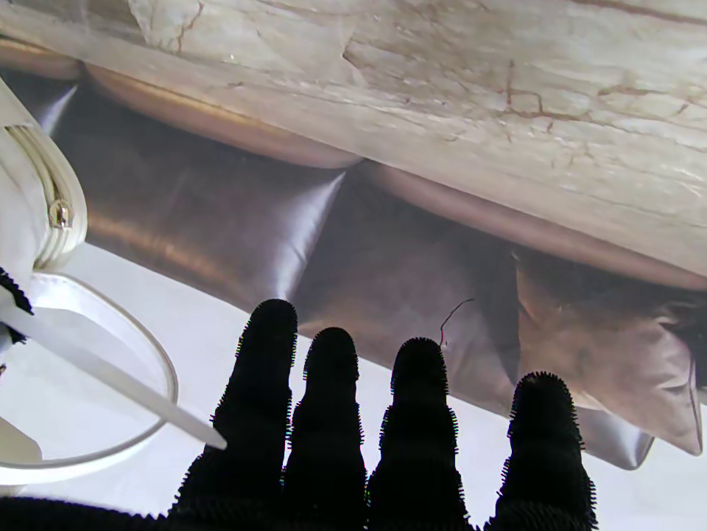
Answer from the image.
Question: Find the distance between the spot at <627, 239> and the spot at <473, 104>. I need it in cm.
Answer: 28.7cm

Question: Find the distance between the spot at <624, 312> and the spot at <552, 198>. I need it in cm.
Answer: 20.3cm

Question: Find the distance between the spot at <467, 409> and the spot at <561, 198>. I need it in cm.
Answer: 25.1cm

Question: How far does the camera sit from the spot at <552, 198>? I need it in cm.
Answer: 32.7cm

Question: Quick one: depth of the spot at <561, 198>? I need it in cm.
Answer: 31.4cm

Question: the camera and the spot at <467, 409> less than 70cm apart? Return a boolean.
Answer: true

